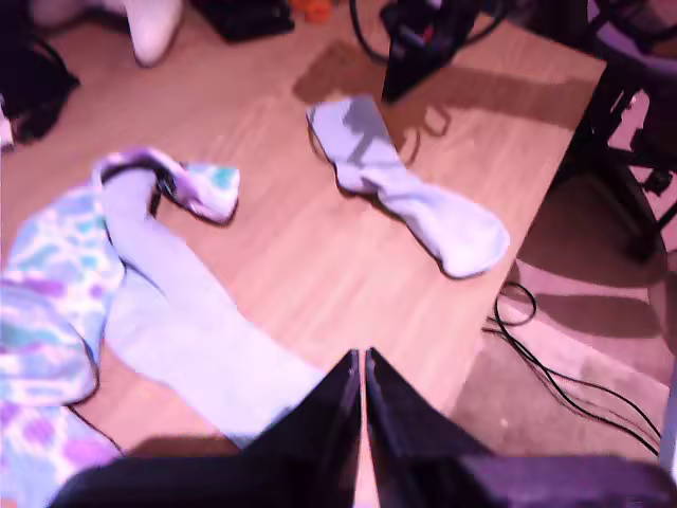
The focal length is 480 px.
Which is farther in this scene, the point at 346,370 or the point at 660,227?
the point at 660,227

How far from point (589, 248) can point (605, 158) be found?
0.993 feet

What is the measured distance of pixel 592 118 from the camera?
1.385 meters

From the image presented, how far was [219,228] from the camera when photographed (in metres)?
0.385

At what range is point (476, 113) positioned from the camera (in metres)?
0.519

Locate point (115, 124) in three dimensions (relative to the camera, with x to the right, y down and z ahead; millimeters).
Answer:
(-211, -124, 441)

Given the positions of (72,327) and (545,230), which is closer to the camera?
(72,327)

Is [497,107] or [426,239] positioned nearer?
[426,239]

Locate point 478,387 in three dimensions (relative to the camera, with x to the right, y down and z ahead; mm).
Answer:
(314, 302, 1133)

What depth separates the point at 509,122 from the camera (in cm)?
51.8

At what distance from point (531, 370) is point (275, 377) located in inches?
39.76

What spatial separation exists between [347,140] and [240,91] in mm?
126

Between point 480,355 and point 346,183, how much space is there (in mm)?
886

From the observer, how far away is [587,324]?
1.277 metres

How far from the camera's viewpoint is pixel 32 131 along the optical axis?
1.354 feet

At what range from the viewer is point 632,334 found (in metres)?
1.275

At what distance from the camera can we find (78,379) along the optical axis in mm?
274
